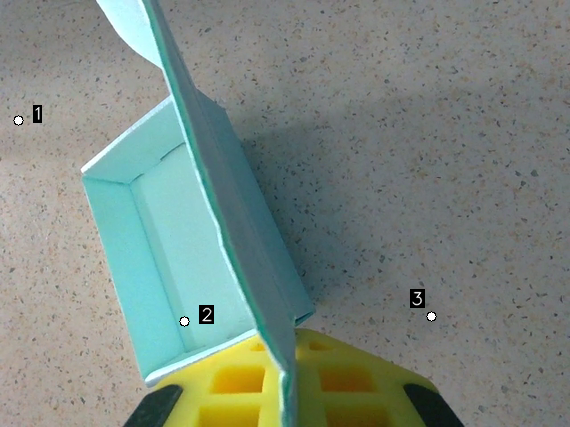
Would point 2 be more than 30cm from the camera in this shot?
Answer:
No
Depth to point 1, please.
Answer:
Roughly 30.9cm.
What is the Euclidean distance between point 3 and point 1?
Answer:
It comes to 37.4cm.
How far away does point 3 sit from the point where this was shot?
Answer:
About 21.4cm from the camera.
